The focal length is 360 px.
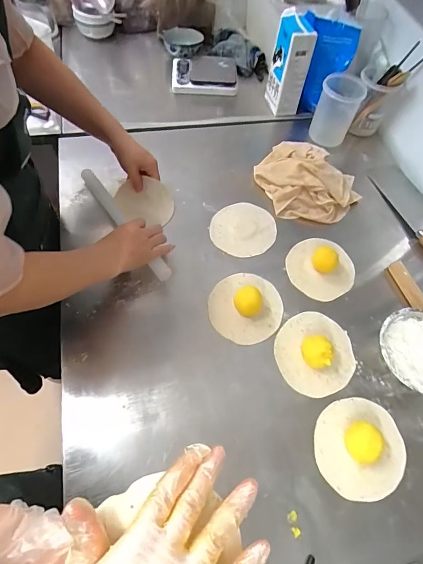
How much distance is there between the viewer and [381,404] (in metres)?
0.586

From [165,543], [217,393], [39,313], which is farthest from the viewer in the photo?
[39,313]

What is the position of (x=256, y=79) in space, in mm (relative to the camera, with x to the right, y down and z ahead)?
(127, -571, 1004)

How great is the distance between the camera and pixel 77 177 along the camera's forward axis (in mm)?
782

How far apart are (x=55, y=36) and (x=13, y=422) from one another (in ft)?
4.280

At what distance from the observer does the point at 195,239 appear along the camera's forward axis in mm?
726

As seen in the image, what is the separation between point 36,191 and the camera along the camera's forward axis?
0.650 m

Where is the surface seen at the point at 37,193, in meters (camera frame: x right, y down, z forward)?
(-0.316, -0.160, 0.657)

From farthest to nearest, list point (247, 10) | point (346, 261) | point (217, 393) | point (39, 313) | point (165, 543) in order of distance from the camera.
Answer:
1. point (247, 10)
2. point (346, 261)
3. point (39, 313)
4. point (217, 393)
5. point (165, 543)

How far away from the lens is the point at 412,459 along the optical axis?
55.0 centimetres

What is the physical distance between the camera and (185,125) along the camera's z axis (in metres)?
0.891

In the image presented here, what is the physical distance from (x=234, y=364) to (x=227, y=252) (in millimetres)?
227

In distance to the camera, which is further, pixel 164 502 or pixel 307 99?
pixel 307 99

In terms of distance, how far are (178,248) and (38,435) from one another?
108.0 centimetres

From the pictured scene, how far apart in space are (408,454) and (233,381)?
288mm

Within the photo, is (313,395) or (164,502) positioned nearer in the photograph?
(164,502)

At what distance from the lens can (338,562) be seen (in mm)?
484

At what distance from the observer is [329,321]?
0.656m

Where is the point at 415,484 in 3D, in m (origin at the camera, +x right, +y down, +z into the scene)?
(0.302, 0.299, 0.534)

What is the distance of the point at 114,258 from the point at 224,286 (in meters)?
0.206

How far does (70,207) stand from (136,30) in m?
0.690

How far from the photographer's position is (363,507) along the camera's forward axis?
1.699ft

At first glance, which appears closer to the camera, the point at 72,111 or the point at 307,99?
the point at 72,111
